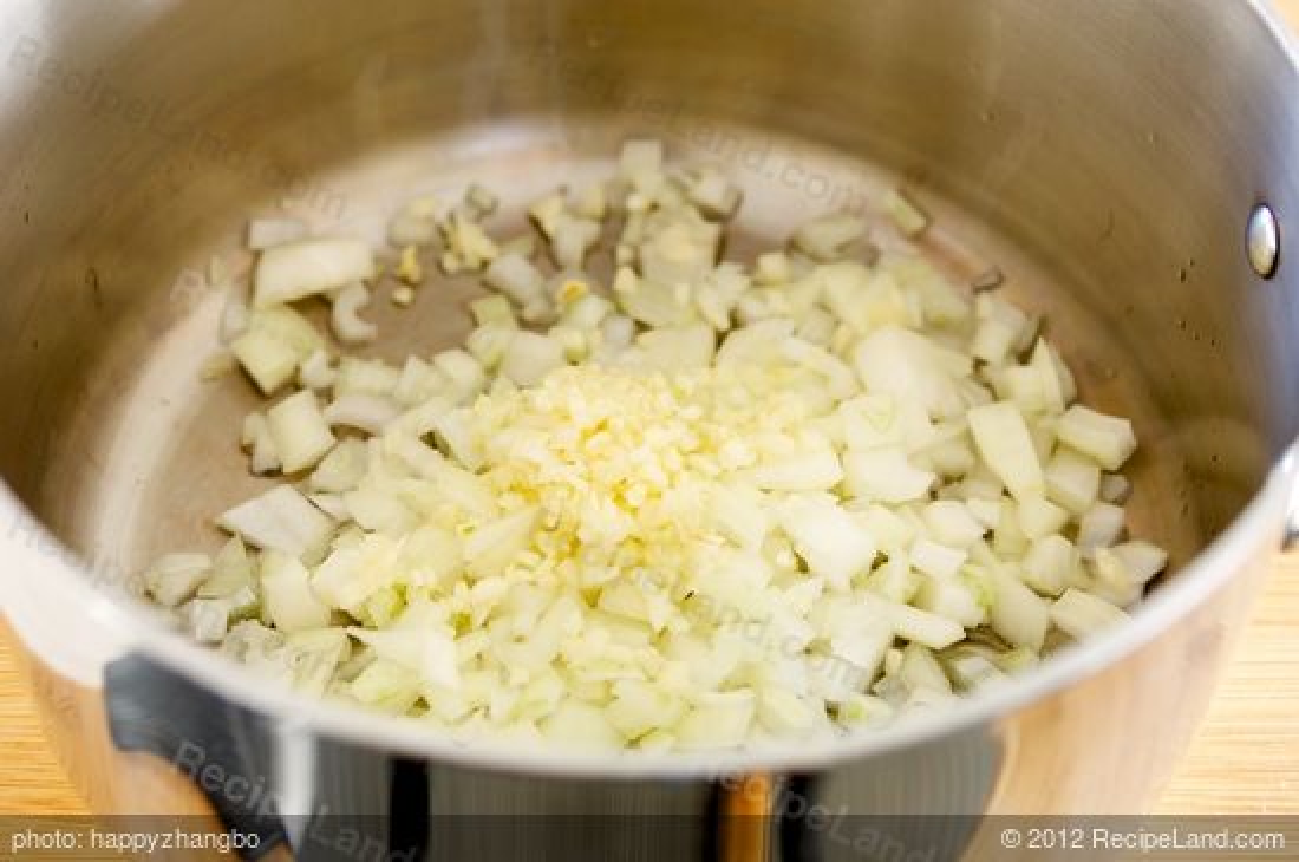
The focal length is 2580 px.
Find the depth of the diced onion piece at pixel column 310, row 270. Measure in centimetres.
~44.3 centimetres.
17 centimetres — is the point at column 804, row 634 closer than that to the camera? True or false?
False.
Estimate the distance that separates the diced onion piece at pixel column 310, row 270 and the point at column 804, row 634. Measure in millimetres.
~118 millimetres.
